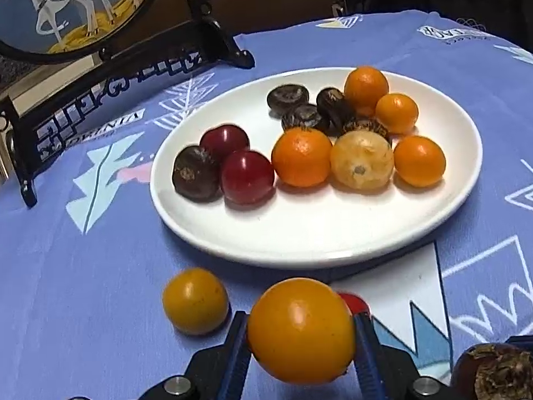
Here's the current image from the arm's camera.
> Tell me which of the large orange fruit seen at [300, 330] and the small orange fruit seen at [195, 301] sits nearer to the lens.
the large orange fruit
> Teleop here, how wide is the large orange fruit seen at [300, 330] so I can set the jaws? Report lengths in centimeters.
3.4 cm
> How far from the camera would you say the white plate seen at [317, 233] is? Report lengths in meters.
0.217 m
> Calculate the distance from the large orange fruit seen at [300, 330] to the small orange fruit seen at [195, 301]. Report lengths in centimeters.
8.7 cm
